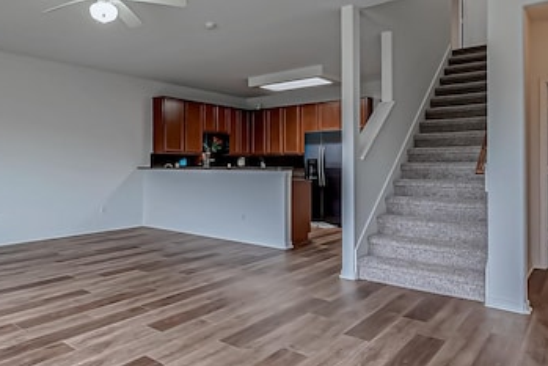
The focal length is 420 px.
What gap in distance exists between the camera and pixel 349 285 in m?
4.17

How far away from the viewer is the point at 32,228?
18.2 ft

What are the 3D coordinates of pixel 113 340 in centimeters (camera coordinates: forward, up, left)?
(265, -102, 105)

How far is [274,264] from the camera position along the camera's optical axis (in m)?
4.82

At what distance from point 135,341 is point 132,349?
0.11 metres

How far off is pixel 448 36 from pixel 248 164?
4.34 metres

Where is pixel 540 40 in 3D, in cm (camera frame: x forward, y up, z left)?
(516, 161, -290)

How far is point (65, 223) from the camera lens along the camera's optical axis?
5952mm

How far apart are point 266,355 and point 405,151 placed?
3702 mm

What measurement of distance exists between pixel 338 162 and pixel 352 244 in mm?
3637

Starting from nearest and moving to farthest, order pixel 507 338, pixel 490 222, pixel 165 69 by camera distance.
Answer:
pixel 507 338 < pixel 490 222 < pixel 165 69

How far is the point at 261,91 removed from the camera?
8670 millimetres

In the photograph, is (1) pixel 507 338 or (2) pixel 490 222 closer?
(1) pixel 507 338

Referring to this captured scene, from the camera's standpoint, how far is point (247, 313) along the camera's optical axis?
328 centimetres

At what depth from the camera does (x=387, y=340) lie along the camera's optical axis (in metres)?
2.95

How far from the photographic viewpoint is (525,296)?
11.9 feet

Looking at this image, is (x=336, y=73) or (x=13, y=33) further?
(x=336, y=73)

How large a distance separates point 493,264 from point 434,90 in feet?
11.6

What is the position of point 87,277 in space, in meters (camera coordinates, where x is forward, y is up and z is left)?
(3.98, -0.93, 1.87)

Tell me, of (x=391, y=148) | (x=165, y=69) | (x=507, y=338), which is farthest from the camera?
(x=165, y=69)

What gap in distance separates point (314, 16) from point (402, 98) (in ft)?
5.48

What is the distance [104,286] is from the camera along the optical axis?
372 centimetres

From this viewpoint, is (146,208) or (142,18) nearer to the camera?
(142,18)
